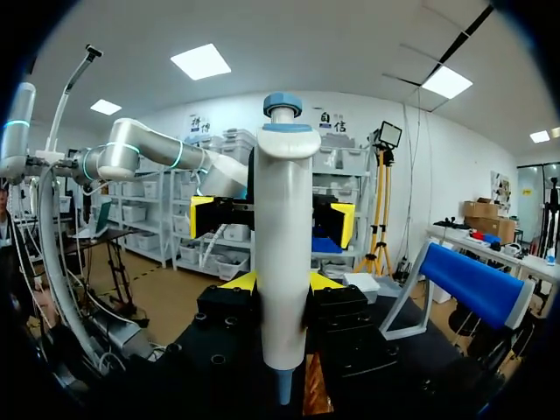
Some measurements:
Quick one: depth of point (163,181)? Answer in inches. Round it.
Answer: Its depth is about 80in.
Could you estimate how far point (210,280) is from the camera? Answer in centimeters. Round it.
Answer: Maybe 200cm.
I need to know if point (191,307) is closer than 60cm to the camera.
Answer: nope
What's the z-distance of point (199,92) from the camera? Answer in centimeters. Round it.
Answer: Roughly 227cm.
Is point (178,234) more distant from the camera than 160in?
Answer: nope
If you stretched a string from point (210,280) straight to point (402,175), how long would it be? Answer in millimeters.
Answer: It's about 2887mm.
